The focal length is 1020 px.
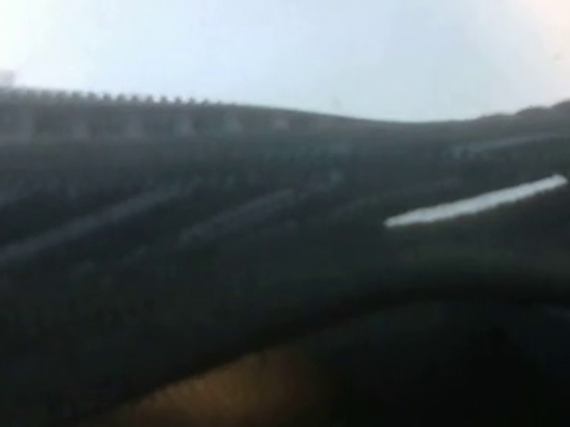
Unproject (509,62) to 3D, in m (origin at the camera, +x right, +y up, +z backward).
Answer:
(0.075, 0.051, -0.341)

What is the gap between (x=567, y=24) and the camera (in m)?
0.338

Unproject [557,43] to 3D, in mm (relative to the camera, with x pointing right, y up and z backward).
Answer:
(90, 56, -338)

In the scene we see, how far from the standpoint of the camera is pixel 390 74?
0.349 meters

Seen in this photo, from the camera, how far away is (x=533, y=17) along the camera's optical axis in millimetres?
341

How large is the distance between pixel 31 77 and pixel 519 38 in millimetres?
170

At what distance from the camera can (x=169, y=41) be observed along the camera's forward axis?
1.202 feet

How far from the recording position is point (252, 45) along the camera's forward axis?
0.360 m

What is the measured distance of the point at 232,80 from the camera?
0.360 meters

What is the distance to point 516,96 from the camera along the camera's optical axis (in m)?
0.339

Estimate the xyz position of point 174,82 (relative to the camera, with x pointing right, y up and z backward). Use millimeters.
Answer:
(-38, 45, -364)

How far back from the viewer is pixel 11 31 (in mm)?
378

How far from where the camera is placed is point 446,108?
0.343 m

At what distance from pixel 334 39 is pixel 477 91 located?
0.052 meters

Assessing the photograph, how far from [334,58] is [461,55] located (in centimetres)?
4.3
